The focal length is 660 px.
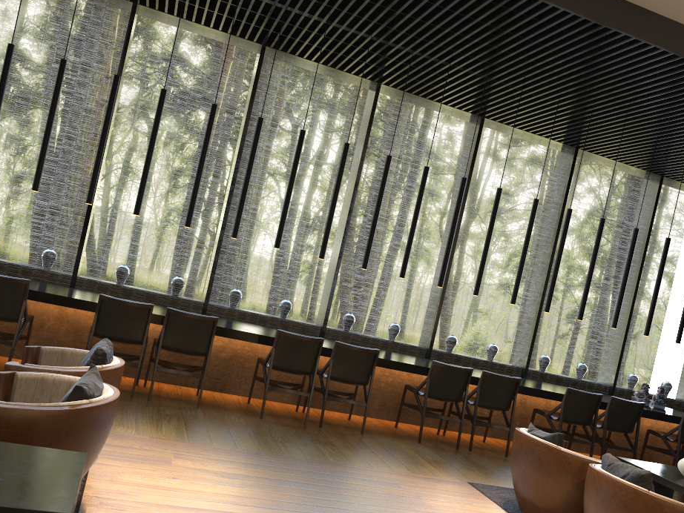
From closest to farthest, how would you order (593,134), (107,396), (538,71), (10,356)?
(107,396)
(10,356)
(538,71)
(593,134)

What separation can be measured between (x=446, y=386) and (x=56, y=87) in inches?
186

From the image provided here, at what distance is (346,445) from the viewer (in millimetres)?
5619

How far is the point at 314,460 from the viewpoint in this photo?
492 centimetres

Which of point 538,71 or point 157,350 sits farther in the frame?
point 538,71

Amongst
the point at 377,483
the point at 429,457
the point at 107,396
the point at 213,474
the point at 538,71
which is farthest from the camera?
the point at 538,71

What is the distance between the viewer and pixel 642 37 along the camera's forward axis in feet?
18.6

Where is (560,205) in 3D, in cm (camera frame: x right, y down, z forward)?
(304, -70, 923)

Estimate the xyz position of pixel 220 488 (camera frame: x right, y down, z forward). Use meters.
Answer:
(-0.73, 1.39, 3.86)

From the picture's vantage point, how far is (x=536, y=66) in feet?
22.6

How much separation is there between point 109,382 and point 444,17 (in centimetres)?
445

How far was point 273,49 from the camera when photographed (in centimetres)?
798

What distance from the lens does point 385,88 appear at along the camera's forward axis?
27.8ft

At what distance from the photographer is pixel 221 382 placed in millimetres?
6677

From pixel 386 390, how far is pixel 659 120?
14.2 ft

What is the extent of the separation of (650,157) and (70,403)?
8.29 metres

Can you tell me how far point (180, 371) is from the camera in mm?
5813

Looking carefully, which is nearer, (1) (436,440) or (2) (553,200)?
(1) (436,440)

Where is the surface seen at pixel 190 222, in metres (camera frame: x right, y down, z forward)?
(-1.52, -0.33, 6.58)

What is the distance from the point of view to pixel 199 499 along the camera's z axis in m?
3.60

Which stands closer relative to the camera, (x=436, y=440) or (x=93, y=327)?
(x=93, y=327)

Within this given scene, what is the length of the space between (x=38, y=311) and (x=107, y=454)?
2.67m

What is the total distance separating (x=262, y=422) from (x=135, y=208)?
244 centimetres
